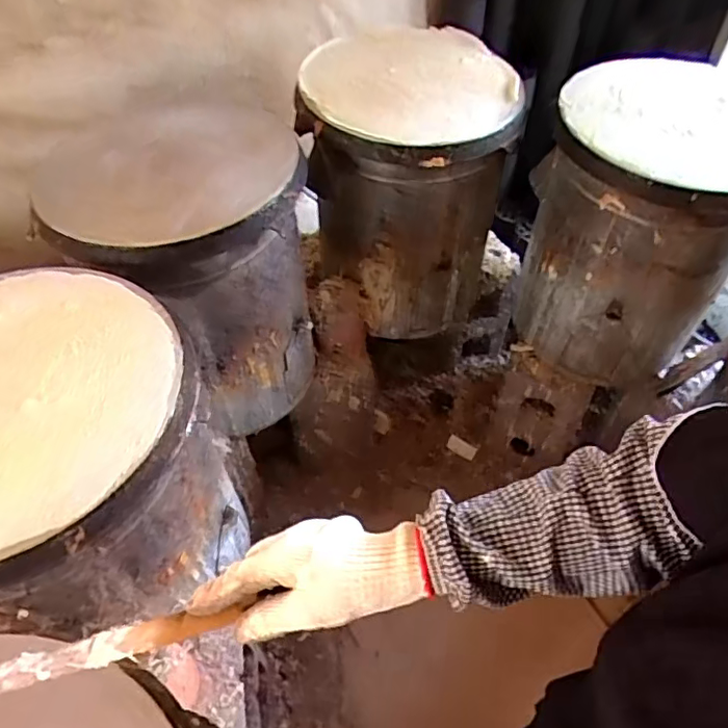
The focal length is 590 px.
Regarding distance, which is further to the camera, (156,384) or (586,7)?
(586,7)

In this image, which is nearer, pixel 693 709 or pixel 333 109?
pixel 693 709

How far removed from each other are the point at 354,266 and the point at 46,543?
0.86 metres

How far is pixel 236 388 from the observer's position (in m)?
1.05

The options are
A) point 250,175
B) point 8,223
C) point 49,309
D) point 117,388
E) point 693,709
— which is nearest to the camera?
point 693,709

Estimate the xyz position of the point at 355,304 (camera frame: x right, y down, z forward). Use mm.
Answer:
(-18, -123, 1207)

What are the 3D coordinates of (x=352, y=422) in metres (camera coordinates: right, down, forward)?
(-0.028, 0.137, 1.361)

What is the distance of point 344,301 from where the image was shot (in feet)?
3.92

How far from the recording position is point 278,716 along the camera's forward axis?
120.0cm

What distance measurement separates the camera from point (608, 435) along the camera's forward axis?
1.49 m

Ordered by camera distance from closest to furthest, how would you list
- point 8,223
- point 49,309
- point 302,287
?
point 49,309 → point 302,287 → point 8,223

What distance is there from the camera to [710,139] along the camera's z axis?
100.5 cm

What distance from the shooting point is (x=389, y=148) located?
92.3cm

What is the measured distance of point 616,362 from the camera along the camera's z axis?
1186 mm

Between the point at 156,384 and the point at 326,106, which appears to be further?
the point at 326,106

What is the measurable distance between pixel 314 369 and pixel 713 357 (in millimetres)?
798

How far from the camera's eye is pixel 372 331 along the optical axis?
4.224 ft

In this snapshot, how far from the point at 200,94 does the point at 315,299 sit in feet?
1.57

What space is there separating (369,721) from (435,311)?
894 millimetres

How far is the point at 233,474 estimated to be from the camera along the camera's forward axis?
4.039 feet

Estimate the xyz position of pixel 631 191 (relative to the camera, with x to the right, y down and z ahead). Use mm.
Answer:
(420, -270, 918)

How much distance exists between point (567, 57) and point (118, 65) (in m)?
1.09

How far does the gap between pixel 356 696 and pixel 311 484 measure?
1.545ft
